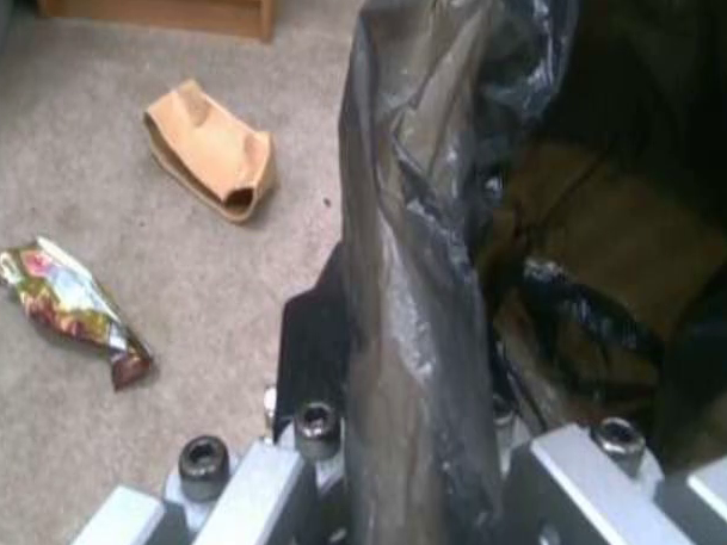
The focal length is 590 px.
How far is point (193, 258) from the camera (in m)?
0.671
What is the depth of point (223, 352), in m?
0.590
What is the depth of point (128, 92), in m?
0.865
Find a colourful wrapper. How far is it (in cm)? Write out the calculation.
Location: (56, 289)
Edge pixels: (13, 248), (142, 377)
Span in pixels = sqrt((142 - 13)**2 + (377 - 248)**2) = 182 px
Real span ~ 18.8 cm
Depth = focal length * real span / span in pixels = 590 * 18.8 / 182 = 60.9 cm
